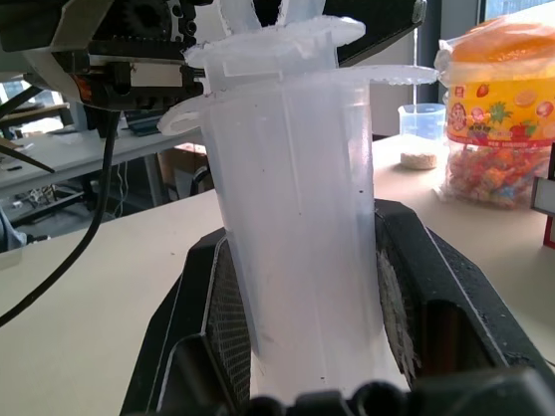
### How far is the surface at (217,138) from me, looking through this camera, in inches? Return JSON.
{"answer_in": 3.1}

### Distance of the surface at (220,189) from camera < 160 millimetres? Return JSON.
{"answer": true}

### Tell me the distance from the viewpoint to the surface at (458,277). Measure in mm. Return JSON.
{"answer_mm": 64}

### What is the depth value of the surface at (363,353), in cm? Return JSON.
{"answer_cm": 8.9}

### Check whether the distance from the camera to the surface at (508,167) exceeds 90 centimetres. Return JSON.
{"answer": false}

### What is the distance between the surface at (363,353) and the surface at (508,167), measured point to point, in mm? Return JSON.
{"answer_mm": 465}

